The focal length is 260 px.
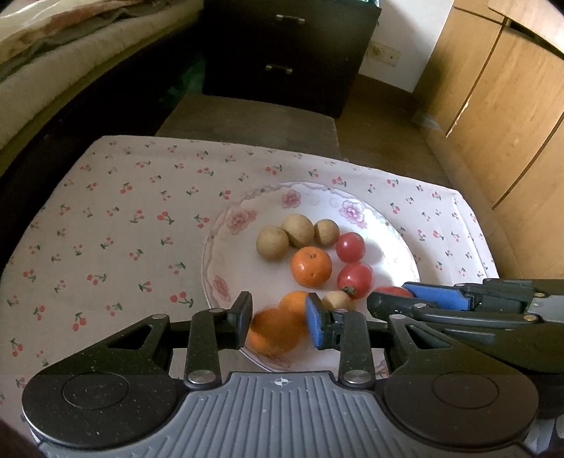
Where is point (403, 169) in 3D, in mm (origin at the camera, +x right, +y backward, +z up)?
(441, -863, 248)

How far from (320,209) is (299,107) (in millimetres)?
795

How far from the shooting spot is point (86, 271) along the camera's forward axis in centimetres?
18.4

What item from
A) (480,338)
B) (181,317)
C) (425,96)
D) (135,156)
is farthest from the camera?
(425,96)

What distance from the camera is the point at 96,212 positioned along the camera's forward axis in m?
0.22

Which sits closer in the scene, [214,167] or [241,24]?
[214,167]

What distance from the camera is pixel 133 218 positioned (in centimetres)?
22.8

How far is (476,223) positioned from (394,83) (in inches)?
44.84

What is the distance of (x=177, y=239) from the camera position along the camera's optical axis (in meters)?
0.23

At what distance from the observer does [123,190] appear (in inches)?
9.67

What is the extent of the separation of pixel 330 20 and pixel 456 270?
32.20 inches

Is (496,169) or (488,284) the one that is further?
(496,169)

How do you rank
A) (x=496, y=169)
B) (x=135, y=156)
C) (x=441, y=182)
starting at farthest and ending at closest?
(x=441, y=182)
(x=496, y=169)
(x=135, y=156)

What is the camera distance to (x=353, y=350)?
7.3cm

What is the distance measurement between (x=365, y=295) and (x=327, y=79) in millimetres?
859

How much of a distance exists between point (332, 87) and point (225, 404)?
3.257 ft

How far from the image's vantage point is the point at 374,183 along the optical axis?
0.32 metres

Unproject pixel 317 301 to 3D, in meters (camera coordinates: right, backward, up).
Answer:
(0.018, -0.129, -0.032)

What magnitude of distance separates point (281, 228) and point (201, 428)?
188 mm

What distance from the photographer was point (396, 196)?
0.32m

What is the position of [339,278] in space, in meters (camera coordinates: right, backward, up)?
(0.047, -0.207, -0.032)

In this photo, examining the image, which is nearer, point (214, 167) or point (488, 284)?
point (488, 284)

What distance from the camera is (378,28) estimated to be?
882 mm
